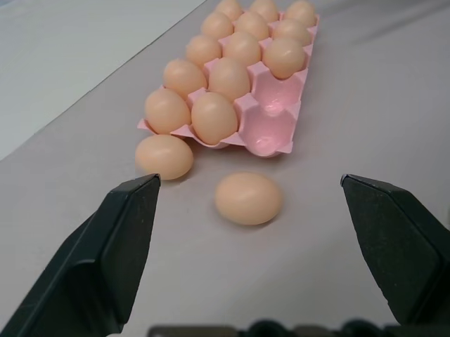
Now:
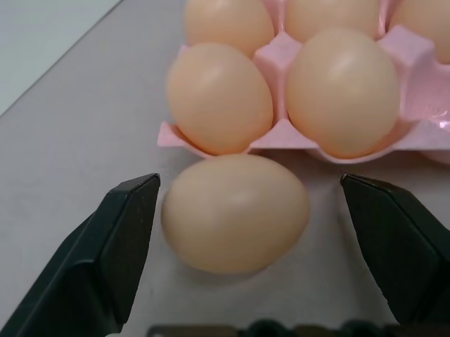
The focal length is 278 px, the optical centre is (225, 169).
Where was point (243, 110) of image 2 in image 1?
[171, 118]
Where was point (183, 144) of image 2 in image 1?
[147, 128]
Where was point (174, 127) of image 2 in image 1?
[146, 121]
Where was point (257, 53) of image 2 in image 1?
[188, 95]
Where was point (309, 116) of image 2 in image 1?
[193, 124]
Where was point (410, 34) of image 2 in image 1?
[250, 98]
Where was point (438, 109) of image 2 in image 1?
[258, 131]
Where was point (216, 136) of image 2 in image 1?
[160, 126]
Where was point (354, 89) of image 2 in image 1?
[206, 117]
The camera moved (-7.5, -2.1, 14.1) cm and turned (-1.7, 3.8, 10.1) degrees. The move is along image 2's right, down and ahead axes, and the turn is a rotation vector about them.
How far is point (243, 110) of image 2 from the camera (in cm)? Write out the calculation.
Same point in image 1: (171, 118)
Lens distortion: small
Corrected for the turn = (171, 118) rotated by (1.7, -3.8, -10.1) degrees = (142, 121)
Disparity in x = 142 - 243 = -101 px
Pixels from centre = 142 - 225 = -83 px
Depth = (focal length * move right - pixels from centre * move ahead) / disparity = (278 * (-7.5) - (-83) * 14.1) / (-101) = (-2085 - (-1170.3)) / (-101) = -914.7 / (-101) = 9.1 cm
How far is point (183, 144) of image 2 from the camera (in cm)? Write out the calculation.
Same point in image 1: (147, 128)
Lens distortion: small
Corrected for the turn = (147, 128) rotated by (1.7, -3.8, -10.1) degrees = (119, 135)
Disparity in x = 119 - 183 = -64 px
Pixels from centre = 119 - 225 = -106 px
Depth = (focal length * move right - pixels from centre * move ahead) / disparity = (278 * (-7.5) - (-106) * 14.1) / (-64) = (-2085 - (-1494.6)) / (-64) = -590.4 / (-64) = 9.2 cm
